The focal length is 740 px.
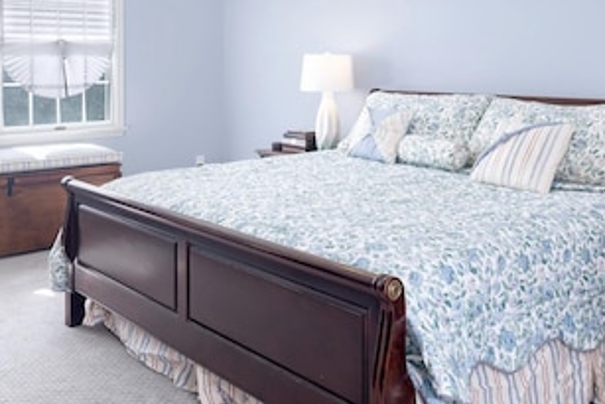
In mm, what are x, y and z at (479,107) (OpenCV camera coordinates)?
(1024, -550, 4307)

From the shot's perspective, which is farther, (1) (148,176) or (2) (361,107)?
(2) (361,107)

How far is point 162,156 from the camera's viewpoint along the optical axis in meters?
6.55

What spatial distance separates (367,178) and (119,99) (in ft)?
10.4

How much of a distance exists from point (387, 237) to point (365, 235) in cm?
7

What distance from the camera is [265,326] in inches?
99.5

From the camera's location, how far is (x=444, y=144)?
410 centimetres

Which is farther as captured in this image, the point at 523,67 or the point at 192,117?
the point at 192,117

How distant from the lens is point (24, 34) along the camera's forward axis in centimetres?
563

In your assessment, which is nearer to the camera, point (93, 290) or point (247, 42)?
point (93, 290)

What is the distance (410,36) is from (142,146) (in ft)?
8.53

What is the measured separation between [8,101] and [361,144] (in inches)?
115

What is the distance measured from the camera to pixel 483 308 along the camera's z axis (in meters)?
2.37

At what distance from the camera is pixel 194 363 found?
9.81ft

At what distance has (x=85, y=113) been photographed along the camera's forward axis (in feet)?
20.1

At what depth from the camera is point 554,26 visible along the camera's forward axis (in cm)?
424

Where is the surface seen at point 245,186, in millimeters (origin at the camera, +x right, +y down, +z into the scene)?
(-267, -75, 3438)

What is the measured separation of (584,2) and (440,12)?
3.30 feet

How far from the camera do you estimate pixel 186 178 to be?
142 inches

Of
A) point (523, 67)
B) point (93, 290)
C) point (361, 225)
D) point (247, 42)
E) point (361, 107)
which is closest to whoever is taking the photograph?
point (361, 225)

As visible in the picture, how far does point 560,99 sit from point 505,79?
0.44m

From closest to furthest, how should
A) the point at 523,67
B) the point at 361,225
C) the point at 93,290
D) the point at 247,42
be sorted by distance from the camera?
the point at 361,225, the point at 93,290, the point at 523,67, the point at 247,42

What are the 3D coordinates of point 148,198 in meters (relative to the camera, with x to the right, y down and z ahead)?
(-0.69, -0.02, 3.28)
